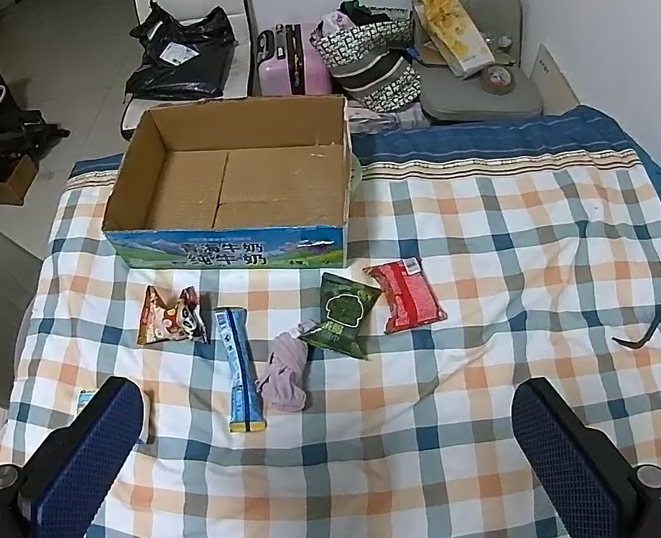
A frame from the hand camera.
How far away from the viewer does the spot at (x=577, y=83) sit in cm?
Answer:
99.4
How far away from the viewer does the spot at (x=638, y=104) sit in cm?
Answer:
73.8
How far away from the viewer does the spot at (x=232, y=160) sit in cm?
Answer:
70.1
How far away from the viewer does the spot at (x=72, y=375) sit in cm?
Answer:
51.9
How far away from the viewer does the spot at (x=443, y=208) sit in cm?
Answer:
63.9
